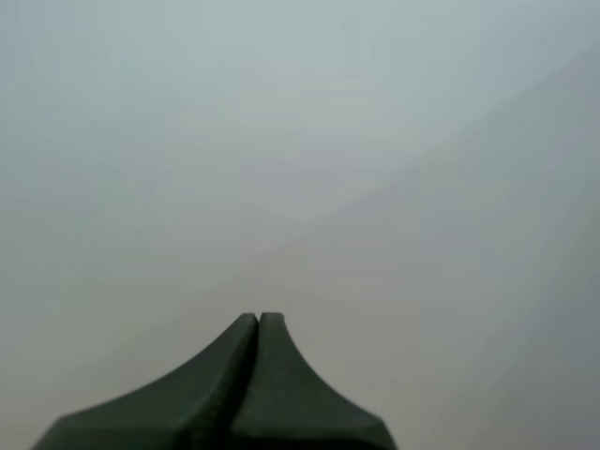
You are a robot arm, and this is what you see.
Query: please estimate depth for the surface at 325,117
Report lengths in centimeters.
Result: That's 40.7 cm.
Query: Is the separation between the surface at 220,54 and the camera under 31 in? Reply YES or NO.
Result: YES
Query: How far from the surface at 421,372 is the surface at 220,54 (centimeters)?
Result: I'd say 44.1 cm.
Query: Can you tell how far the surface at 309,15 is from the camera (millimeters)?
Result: 399 mm, roughly.
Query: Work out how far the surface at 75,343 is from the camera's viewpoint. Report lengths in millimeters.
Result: I'd estimate 436 mm.
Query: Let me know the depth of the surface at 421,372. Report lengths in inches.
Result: 17.5 in.
